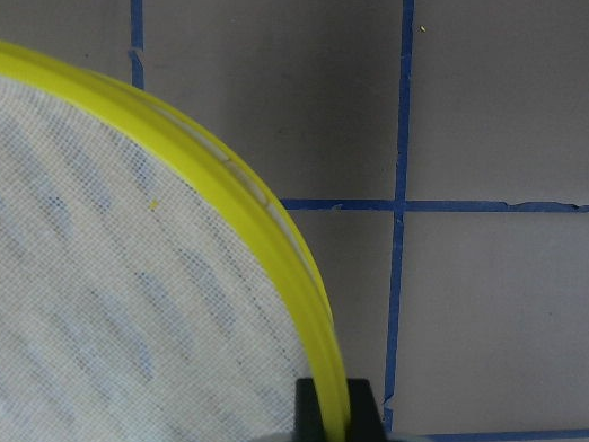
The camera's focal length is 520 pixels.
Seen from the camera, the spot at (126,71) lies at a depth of 17.7 inches.
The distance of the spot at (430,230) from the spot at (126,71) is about 12.2 inches.
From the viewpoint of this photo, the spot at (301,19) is 17.9 inches away.
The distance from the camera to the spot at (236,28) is 17.8 inches.
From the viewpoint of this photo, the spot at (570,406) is 21.1 inches away.
